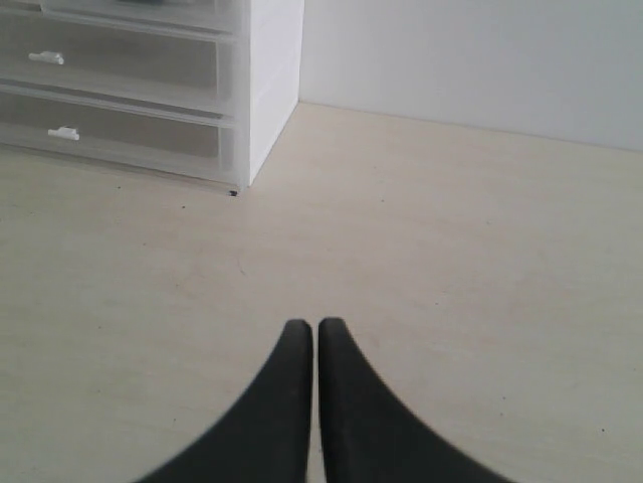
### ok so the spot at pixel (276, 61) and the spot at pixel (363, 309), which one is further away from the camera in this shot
The spot at pixel (276, 61)

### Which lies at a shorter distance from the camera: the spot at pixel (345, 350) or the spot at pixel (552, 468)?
The spot at pixel (345, 350)

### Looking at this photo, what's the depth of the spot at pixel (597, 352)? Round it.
0.37m

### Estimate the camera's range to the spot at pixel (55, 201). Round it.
0.45m

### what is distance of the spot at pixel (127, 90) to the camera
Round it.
0.45m

